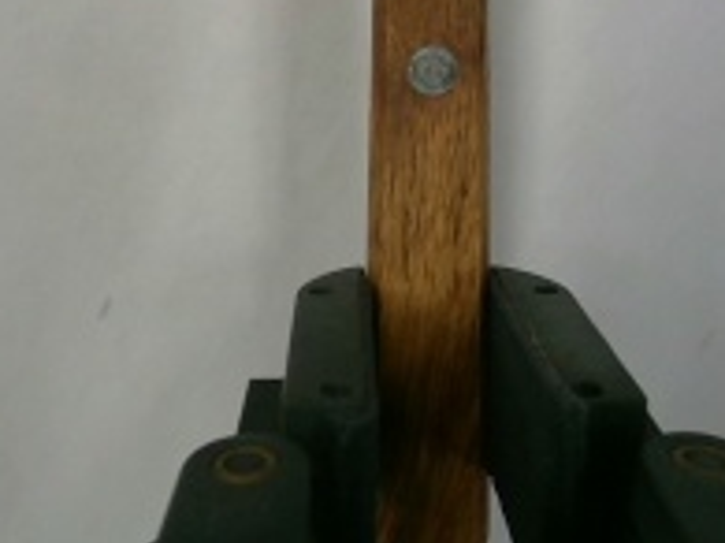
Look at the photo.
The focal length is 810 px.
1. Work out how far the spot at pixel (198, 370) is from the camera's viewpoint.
13.1 cm
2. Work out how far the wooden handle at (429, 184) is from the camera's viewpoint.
8.6 cm
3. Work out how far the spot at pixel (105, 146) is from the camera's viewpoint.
13.1 cm
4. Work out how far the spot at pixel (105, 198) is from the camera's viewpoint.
13.1 cm
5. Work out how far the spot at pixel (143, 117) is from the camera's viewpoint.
13.1 cm
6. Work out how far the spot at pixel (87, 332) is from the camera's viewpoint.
13.1 cm
